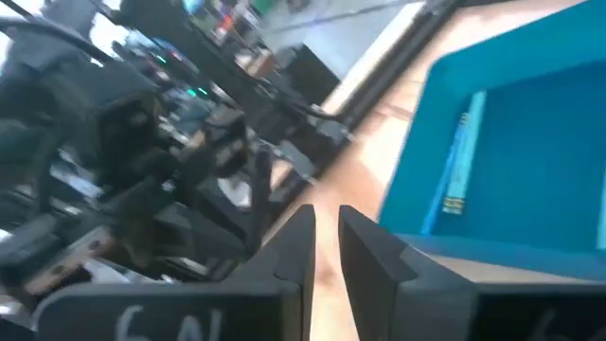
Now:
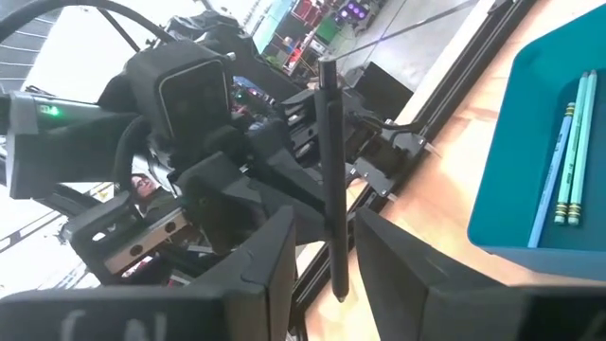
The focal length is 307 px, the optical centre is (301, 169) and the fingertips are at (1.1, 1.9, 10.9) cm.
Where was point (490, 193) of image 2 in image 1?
[400, 188]
